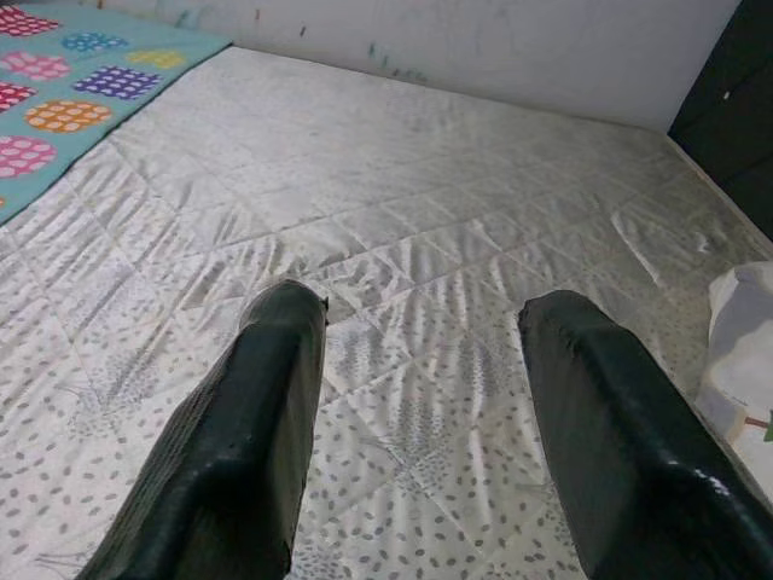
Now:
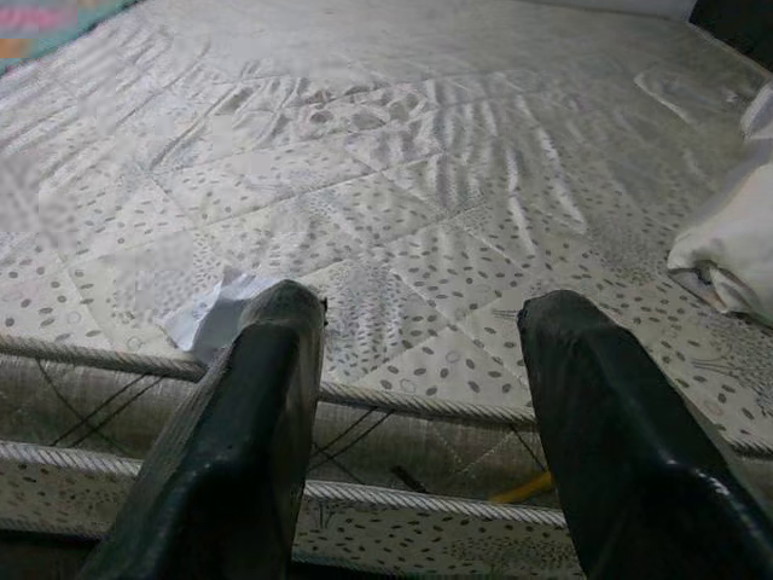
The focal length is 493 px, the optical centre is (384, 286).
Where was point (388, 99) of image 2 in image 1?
[361, 274]
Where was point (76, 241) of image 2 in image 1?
[17, 530]
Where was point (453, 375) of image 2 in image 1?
out of view
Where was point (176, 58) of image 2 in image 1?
[151, 215]
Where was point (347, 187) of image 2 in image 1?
hidden
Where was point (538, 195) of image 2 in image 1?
[501, 421]
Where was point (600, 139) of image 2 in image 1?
hidden
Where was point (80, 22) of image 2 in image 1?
[57, 162]
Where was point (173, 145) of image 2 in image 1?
[135, 361]
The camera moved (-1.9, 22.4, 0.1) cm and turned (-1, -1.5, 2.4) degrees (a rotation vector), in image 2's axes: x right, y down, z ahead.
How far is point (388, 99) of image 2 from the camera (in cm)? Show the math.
In image 1: (361, 274)
Lens distortion: small
Without the rotation = (361, 274) rotated by (1, 1.5, -2.4) degrees = (373, 266)
Parallax in y = 266 − 99 = 167 px
Pixels from centre = 266 − 286 = -20 px
Depth = (focal length × move down − pixels from centre × move ahead) / parallax = (493 × 22.4 − (-20) × 0.1) / 167 = (11043.2 − (-2)) / 167 = 11045.2 / 167 = 66.1 cm
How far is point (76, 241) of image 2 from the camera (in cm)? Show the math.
In image 1: (17, 530)
Lens distortion: small
Without the rotation = (17, 530) rotated by (1, 1.5, -2.4) degrees = (50, 529)
Parallax in y = 529 − 241 = 288 px
Pixels from centre = 529 − 286 = 243 px
Depth = (focal length × move down − pixels from centre × move ahead) / parallax = (493 × 22.4 − 243 × 0.1) / 288 = (11043.2 − 24.3) / 288 = 11018.9 / 288 = 38.3 cm
